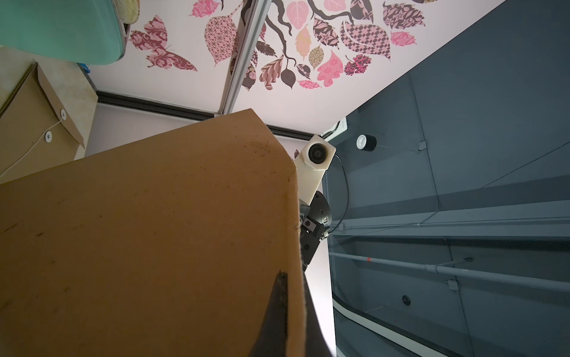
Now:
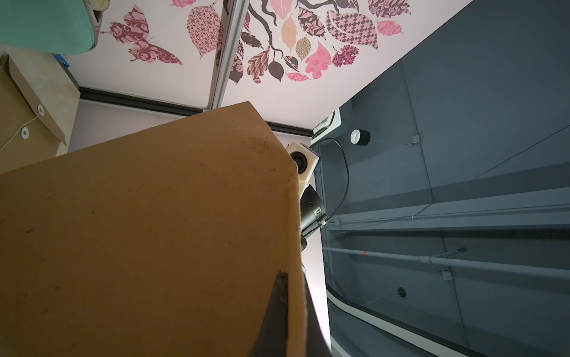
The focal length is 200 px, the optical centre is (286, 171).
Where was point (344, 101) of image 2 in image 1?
[352, 109]
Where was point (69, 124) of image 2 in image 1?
[87, 127]
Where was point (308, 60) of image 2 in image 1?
[320, 68]
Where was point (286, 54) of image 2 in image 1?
[299, 63]
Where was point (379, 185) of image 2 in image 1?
[384, 190]
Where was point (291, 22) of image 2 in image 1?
[305, 32]
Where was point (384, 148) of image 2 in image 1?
[390, 153]
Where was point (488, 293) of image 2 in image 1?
[496, 304]
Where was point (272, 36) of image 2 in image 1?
[286, 45]
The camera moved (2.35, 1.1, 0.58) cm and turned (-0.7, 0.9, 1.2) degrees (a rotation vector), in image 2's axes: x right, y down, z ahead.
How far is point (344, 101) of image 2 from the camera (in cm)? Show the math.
Same point in image 1: (352, 109)
Lens distortion: small
Corrected for the turn = (352, 109) rotated by (0.7, -0.9, -1.2) degrees = (347, 105)
Disparity in y = 105 - 101 = 4 px, too small to triangulate
Depth ≈ 87.3 cm
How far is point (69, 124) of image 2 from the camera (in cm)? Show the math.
Same point in image 1: (87, 127)
Lens distortion: small
Corrected for the turn = (87, 127) rotated by (0.7, -0.9, -1.2) degrees = (79, 128)
Disparity in x = 79 - 69 = 10 px
Pixels from centre = 79 - 286 = -207 px
Depth = (focal length · move right - pixels from centre · move ahead) / disparity = (200 · 2.35 - (-207) · 0.58) / 10 = (470 - (-120.06)) / 10 = 590.06 / 10 = 59.0 cm
